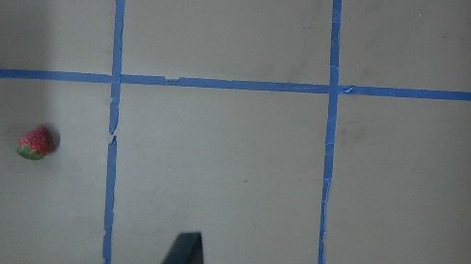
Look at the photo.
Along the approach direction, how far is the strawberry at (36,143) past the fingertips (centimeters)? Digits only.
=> 31.0
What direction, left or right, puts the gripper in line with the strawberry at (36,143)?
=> left
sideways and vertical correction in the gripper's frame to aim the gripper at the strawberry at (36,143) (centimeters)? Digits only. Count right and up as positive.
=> [-29.9, -4.3]
